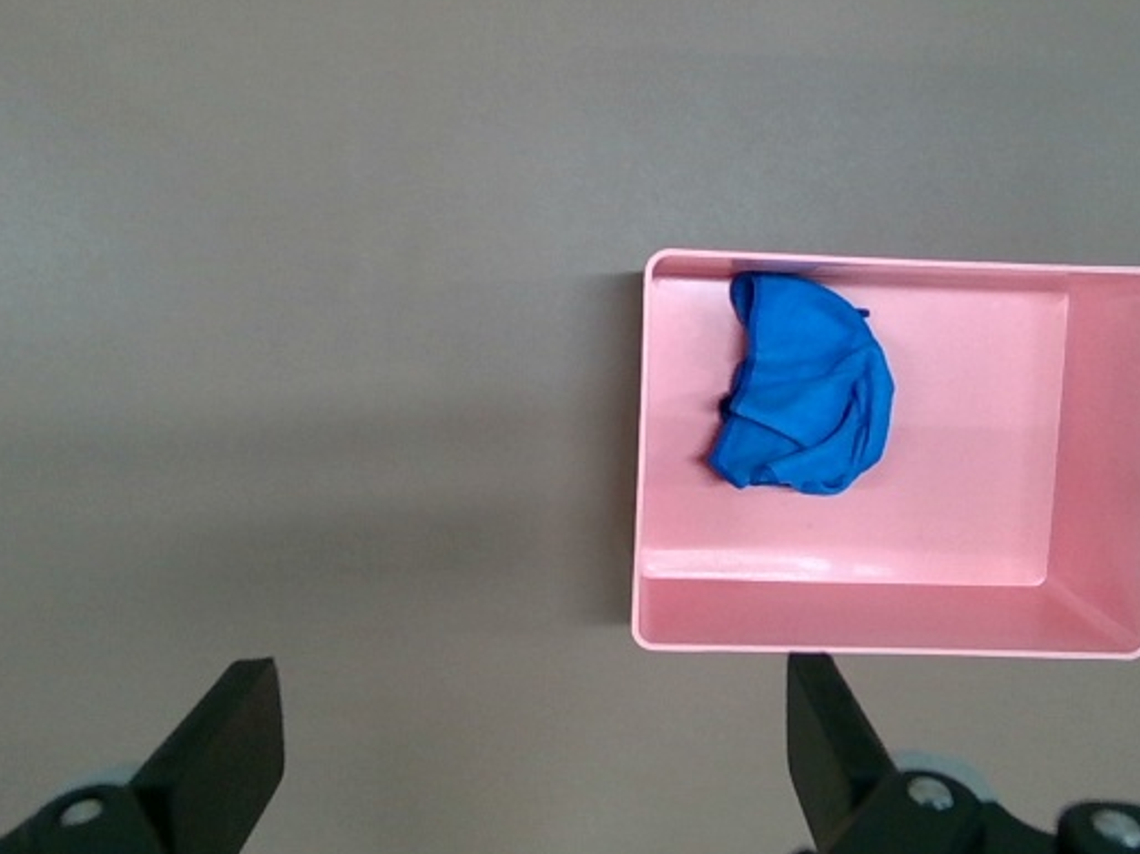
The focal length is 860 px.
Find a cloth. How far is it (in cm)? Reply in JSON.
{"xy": [808, 382], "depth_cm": 57.4}
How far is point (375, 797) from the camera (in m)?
0.633
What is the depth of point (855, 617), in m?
0.570
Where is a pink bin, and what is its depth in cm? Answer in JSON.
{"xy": [897, 615], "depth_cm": 57.6}
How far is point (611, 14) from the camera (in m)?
0.586
